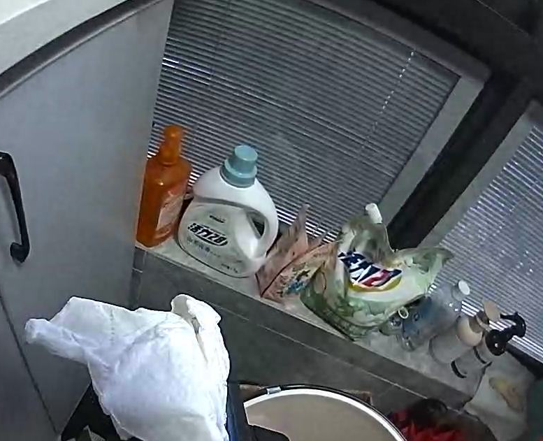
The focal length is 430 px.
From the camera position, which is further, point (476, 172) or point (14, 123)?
point (476, 172)

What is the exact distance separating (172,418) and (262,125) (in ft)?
2.219

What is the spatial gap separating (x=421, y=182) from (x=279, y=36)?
33.1 centimetres

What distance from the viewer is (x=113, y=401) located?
0.085 meters

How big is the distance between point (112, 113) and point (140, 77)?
0.065m

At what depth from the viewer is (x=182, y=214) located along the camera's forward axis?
30.95 inches

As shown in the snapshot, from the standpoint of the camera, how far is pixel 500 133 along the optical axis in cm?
59.0

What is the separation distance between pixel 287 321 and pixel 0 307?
58.7 centimetres

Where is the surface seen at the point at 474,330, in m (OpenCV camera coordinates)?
(0.417, 0.199, 0.778)

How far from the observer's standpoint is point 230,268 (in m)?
0.795

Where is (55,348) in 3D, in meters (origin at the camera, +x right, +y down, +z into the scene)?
(-0.054, 0.031, 0.094)

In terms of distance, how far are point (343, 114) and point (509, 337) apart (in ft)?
1.759

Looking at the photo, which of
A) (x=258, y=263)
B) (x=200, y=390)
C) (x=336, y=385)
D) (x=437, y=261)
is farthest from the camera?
(x=336, y=385)

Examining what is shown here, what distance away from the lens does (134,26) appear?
0.386 m

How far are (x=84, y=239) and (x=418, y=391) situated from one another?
771mm

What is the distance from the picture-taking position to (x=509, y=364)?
2.965 feet

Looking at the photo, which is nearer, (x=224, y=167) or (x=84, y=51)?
(x=84, y=51)

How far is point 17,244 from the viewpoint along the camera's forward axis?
32.5 centimetres

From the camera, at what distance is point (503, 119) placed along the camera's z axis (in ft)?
1.862

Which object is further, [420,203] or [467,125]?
[420,203]

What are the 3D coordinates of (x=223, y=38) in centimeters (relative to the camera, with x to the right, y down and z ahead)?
(-6.4, -28.9, 63.6)

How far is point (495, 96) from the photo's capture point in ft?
1.824

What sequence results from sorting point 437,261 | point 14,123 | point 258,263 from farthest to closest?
point 258,263, point 437,261, point 14,123
